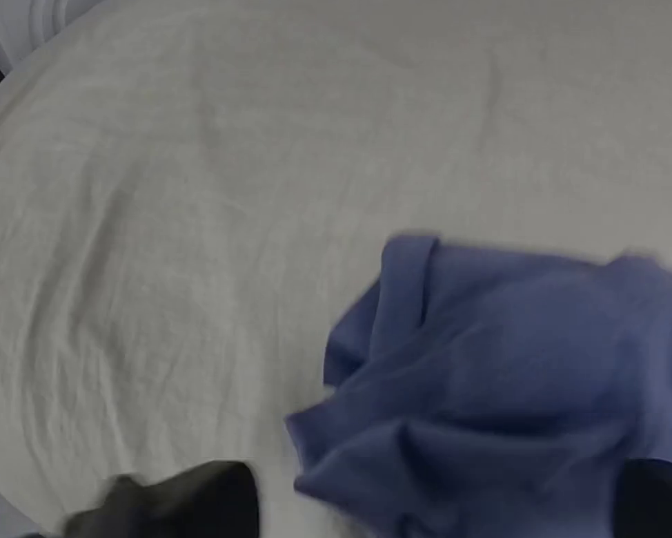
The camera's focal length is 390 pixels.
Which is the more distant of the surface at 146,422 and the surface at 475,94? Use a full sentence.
Comparing the surface at 475,94 and the surface at 146,422, the more distant object is the surface at 475,94.
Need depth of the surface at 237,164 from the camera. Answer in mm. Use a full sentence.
In camera coordinates, the surface at 237,164 has a depth of 266 millimeters.
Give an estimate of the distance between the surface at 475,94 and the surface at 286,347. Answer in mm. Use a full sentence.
The distance separating the surface at 475,94 and the surface at 286,347 is roughly 233 millimeters.
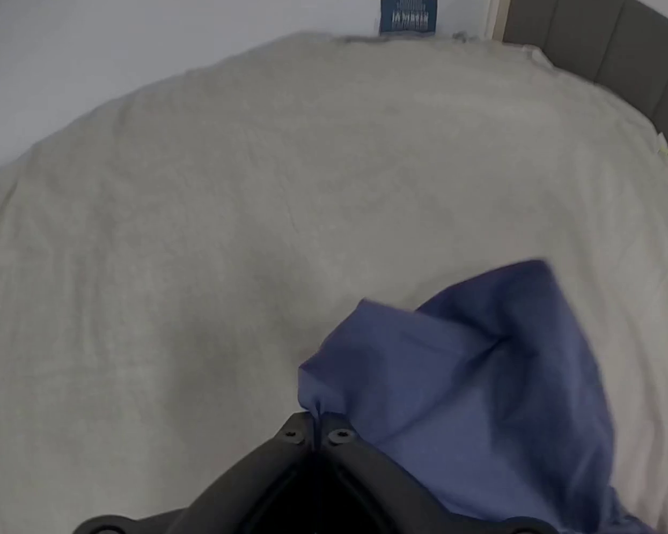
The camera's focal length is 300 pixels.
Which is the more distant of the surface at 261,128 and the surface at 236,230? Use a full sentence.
Comparing the surface at 236,230 and the surface at 261,128, the more distant object is the surface at 261,128.
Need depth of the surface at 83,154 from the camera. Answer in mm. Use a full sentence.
In camera coordinates, the surface at 83,154 has a depth of 302 millimeters.
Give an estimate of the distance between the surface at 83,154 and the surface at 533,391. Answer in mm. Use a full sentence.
The distance separating the surface at 83,154 and the surface at 533,391 is roughly 519 millimeters.
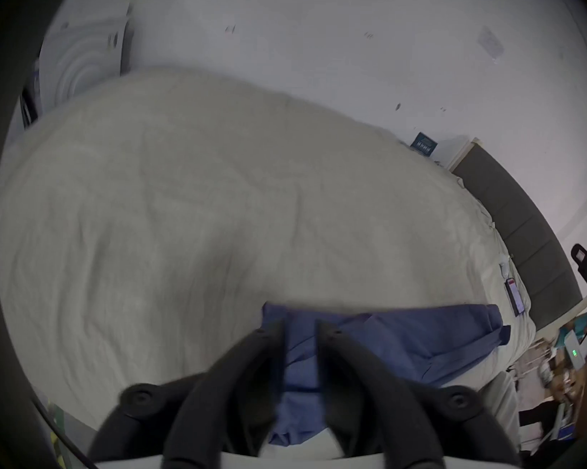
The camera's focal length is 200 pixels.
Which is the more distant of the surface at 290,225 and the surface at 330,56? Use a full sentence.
Comparing the surface at 330,56 and the surface at 290,225, the more distant object is the surface at 330,56.
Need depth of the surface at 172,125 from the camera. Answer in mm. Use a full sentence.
In camera coordinates, the surface at 172,125 has a depth of 355 millimeters.
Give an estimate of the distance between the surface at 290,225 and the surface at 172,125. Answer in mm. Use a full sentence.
The distance separating the surface at 290,225 and the surface at 172,125 is roughly 350 millimeters.
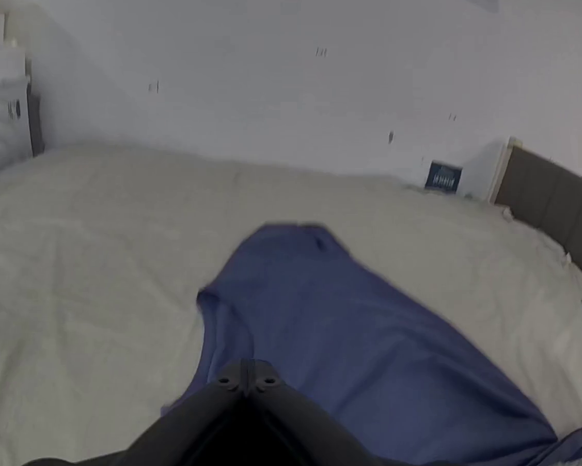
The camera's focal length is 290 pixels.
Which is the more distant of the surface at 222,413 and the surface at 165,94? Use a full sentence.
Comparing the surface at 165,94 and the surface at 222,413, the more distant object is the surface at 165,94.
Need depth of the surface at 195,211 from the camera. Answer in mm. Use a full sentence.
In camera coordinates, the surface at 195,211 has a depth of 624 millimeters.
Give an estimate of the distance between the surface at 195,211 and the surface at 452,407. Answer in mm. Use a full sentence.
The distance separating the surface at 195,211 and the surface at 452,407 is roughly 598 millimeters.
